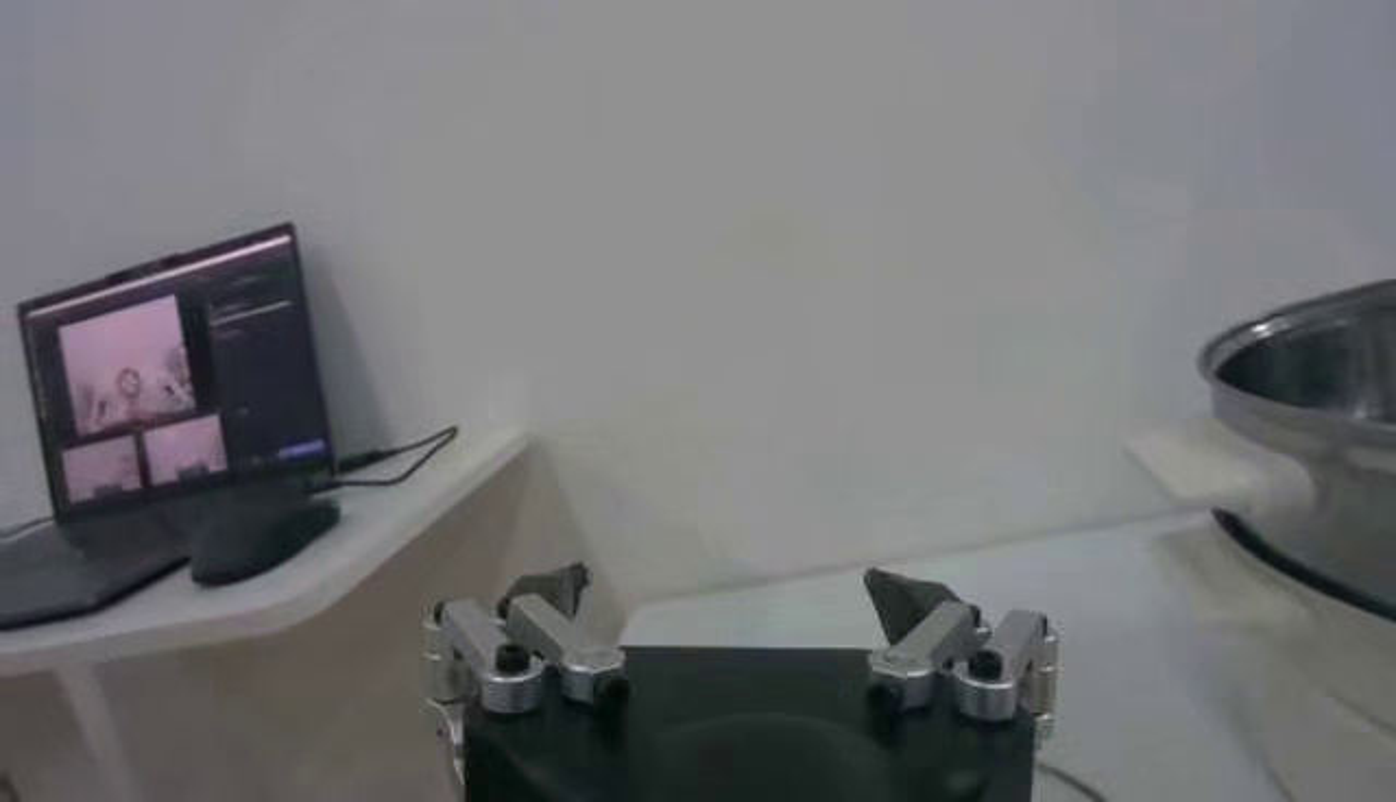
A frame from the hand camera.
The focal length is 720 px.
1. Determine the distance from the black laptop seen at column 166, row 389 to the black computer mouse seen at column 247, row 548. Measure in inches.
It comes to 16.2 inches.
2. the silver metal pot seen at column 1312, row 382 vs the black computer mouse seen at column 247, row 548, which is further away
It's the black computer mouse.
